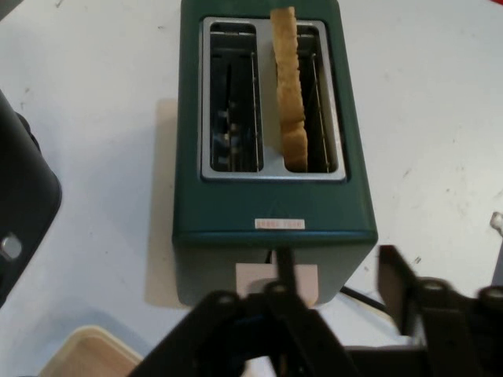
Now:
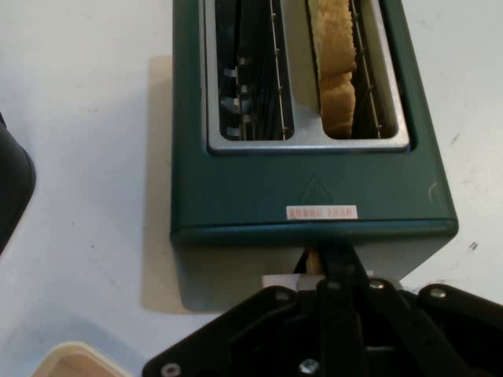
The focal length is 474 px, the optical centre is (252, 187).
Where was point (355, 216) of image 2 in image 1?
[303, 227]
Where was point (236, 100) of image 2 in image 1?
[227, 135]
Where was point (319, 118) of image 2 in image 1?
[281, 156]
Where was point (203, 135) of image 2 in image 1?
[198, 167]
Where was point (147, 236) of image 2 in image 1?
[151, 245]
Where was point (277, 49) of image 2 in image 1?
[255, 104]
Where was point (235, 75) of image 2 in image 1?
[226, 116]
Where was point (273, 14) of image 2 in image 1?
[254, 78]
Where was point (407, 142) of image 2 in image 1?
[344, 176]
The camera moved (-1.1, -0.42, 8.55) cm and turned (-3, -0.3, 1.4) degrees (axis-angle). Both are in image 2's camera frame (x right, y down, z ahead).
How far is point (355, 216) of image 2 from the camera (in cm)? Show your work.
In image 1: (303, 227)
Lens distortion: small
Without the rotation = (303, 227) rotated by (3, 0.3, -1.4) degrees = (306, 201)
Disparity in x = 306 − 355 = -49 px
Pixels from centre = 306 − 252 = 54 px
Depth = (focal length × move right − pixels from centre × move ahead) ÷ disparity = (474 × (-1.1) − 54 × 8.55) ÷ (-49) = (-521.4 − 461.7) ÷ (-49) = -983.1 ÷ (-49) = 20.1 cm
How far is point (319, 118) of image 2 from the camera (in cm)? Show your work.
In image 1: (281, 156)
Lens distortion: small
Without the rotation = (281, 156) rotated by (3, 0.3, -1.4) degrees = (283, 130)
Disparity in x = 283 − 319 = -36 px
Pixels from centre = 283 − 252 = 31 px
Depth = (focal length × move right − pixels from centre × move ahead) ÷ disparity = (474 × (-1.1) − 31 × 8.55) ÷ (-36) = (-521.4 − 265.05) ÷ (-36) = -786.45 ÷ (-36) = 21.8 cm
